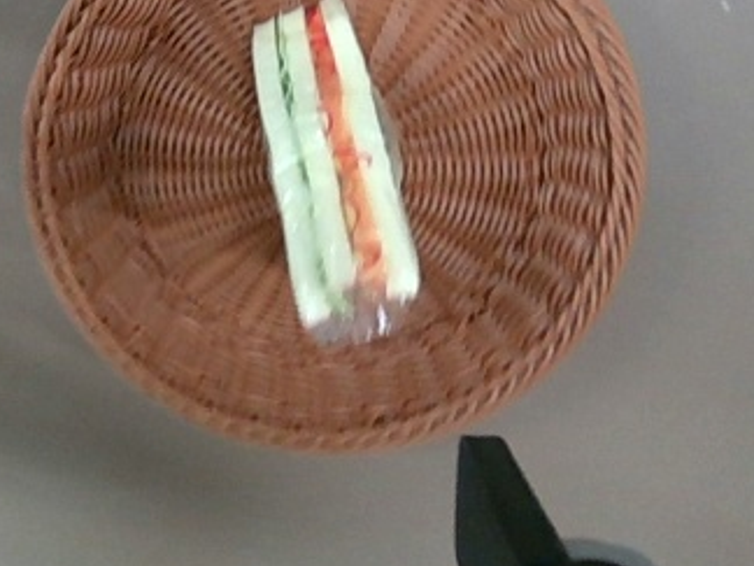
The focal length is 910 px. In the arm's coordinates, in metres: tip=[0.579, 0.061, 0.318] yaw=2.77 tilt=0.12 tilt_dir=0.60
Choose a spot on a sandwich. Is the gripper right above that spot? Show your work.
Sandwich: pixel (331, 171)
Spot straight below the gripper: (273, 130)
Offset right in the image ≈ 0.026 m
Offset up in the image ≈ -0.012 m
Image right, in the arm's axes = (cos(yaw), sin(yaw)) = (cos(2.77), sin(2.77)) = (-0.932, 0.363)
Image up, in the arm's axes = (-sin(yaw), cos(yaw)) = (-0.363, -0.932)
Move = offset right × image right + offset up × image up = 0.026 × (-0.932, 0.363) + (-0.012) × (-0.363, -0.932) = (-0.020, 0.021) m
Goal = tip + move = (0.579, 0.061) + (-0.020, 0.021) = (0.559, 0.082) m
Length of the move = √((-0.020)² + 0.021²) = 0.029 m
Lined up (within 0.02 m)? 0.029 ≥ 0.02, so no
